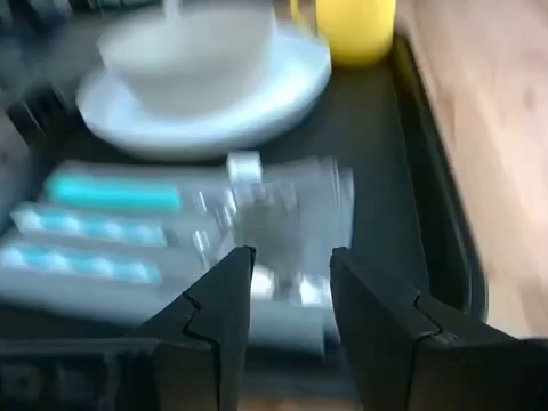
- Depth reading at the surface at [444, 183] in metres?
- 0.228 metres
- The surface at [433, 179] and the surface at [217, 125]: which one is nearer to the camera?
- the surface at [433, 179]
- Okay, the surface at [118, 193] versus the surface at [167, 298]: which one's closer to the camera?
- the surface at [167, 298]
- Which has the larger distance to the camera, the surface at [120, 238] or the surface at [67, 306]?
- the surface at [120, 238]
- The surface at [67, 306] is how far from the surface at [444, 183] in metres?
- 0.238 metres
